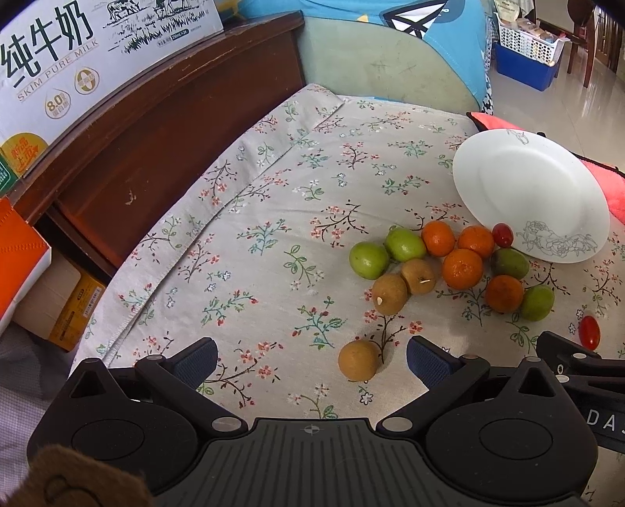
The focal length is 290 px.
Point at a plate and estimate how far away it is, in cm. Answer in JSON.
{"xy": [527, 191], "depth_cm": 25.8}
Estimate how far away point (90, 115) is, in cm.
20.5
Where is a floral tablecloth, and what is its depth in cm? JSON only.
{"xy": [273, 187], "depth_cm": 34.1}
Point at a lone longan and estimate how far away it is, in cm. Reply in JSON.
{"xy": [359, 359], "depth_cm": 18.7}
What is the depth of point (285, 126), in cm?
39.3
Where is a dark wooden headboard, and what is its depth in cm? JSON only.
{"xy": [156, 116], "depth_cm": 25.0}
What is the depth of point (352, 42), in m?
0.374
